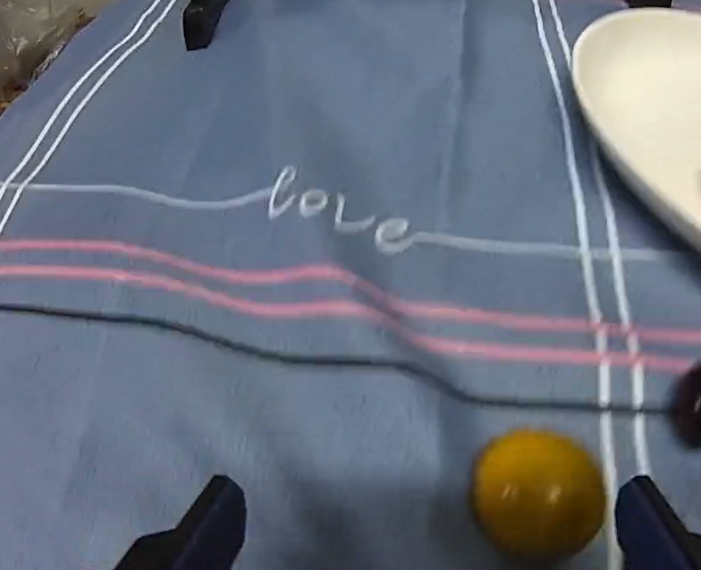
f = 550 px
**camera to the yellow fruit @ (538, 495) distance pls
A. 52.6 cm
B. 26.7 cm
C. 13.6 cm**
C

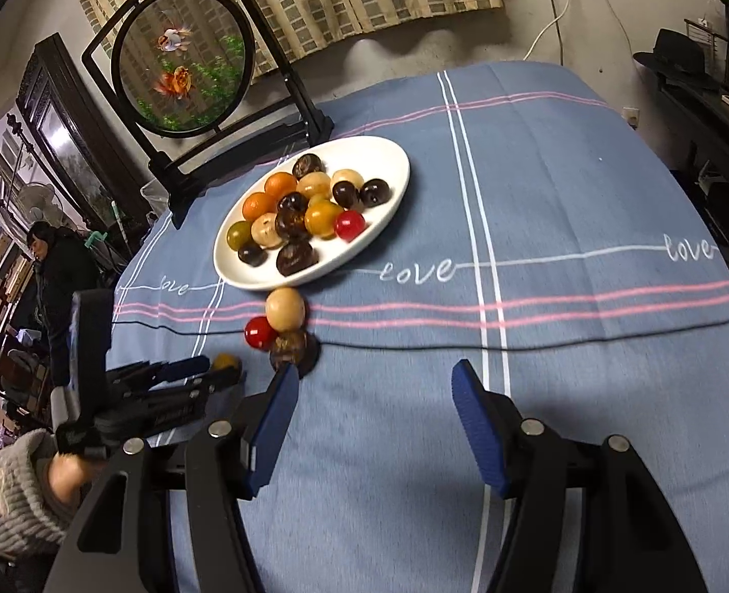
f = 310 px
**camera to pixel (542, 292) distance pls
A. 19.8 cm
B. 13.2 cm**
A

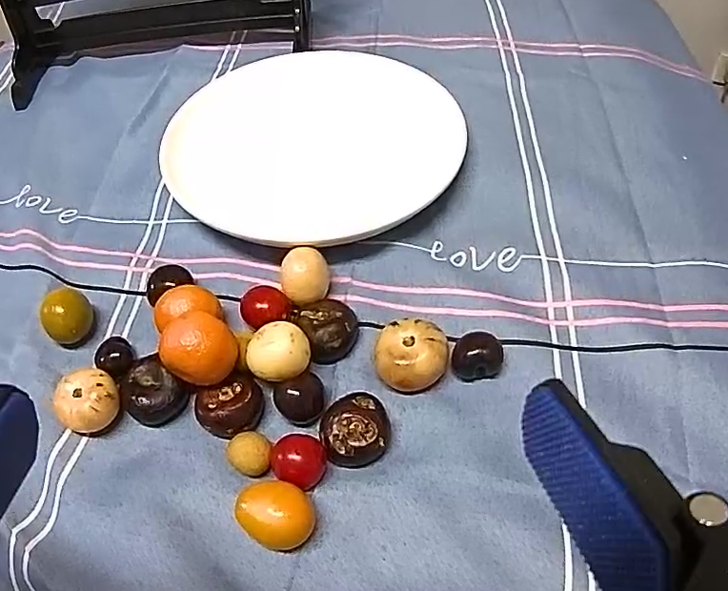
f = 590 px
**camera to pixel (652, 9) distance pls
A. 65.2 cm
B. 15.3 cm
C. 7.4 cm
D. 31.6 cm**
A

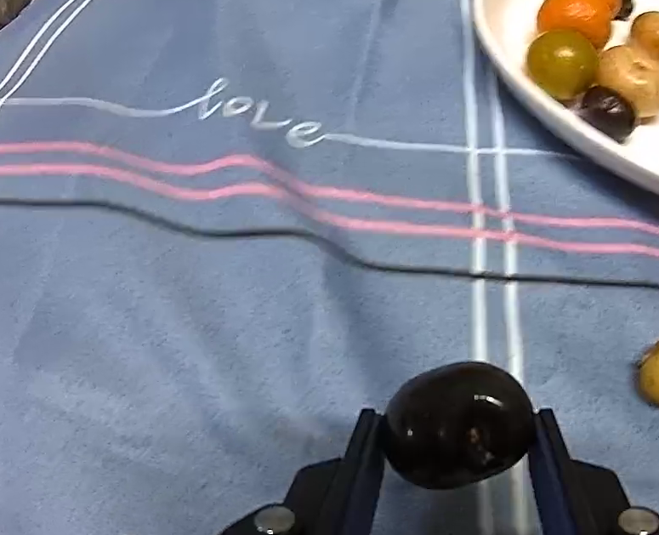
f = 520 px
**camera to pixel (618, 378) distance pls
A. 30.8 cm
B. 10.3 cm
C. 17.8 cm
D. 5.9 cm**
C

